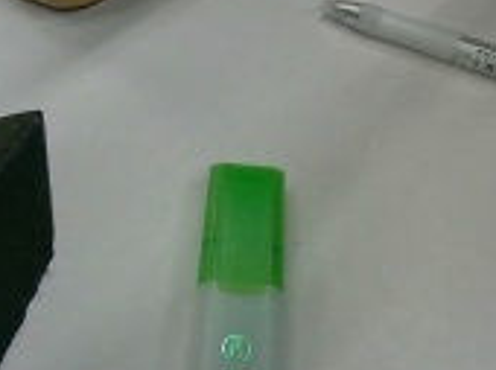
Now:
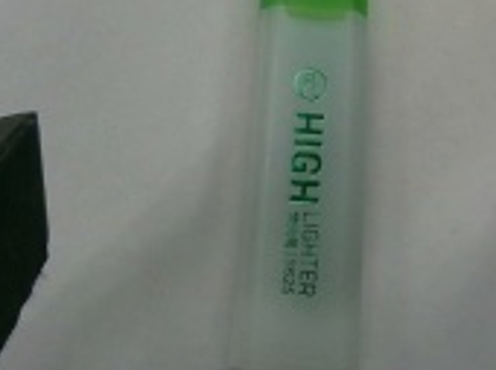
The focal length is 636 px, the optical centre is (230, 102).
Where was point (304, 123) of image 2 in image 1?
out of view
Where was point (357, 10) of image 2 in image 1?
[274, 285]
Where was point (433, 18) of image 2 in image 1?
[338, 292]
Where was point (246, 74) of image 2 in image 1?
[185, 339]
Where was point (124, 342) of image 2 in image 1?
out of view
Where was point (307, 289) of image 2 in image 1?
out of view
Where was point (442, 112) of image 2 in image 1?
out of view
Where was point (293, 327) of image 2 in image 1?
out of view
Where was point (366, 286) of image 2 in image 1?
out of view
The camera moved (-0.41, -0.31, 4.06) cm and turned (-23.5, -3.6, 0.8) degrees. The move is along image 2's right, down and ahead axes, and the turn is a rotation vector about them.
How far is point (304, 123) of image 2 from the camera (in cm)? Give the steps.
In image 1: out of view, so can't triangulate
Estimated depth ≈ 13.3 cm
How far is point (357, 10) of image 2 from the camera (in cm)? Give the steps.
In image 1: (274, 285)
Lens distortion: small
Corrected for the turn = (274, 285) rotated by (23.5, 3.6, -0.8) degrees = (314, 18)
Shift in x = 314 - 357 = -43 px
Pixels from centre = 314 - 230 = 84 px
Depth = (focal length * move right - pixels from centre * move ahead) / shift = (636 * (-0.41) - 84 * 4.06) / (-43) = (-260.76 - 341.04) / (-43) = -601.8 / (-43) = 14.0 cm
